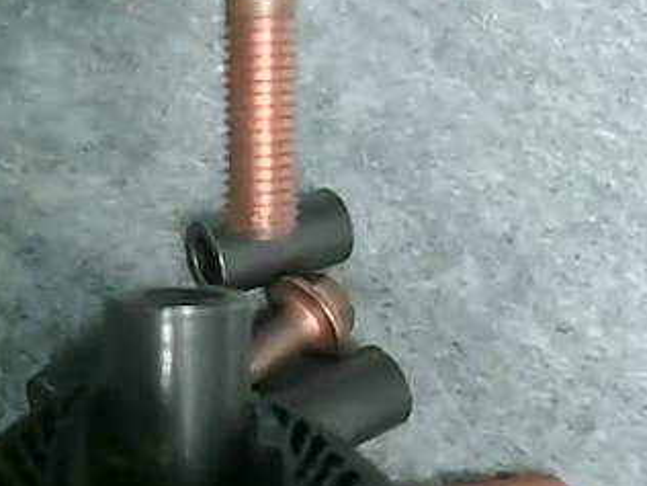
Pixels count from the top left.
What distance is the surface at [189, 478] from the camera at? approx. 111 millimetres
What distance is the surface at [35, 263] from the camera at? approx. 185 millimetres
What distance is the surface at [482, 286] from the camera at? approx. 223 millimetres
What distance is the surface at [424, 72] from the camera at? approx. 257 millimetres
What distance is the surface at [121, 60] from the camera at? approx. 223 millimetres
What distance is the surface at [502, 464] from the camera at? approx. 198 millimetres
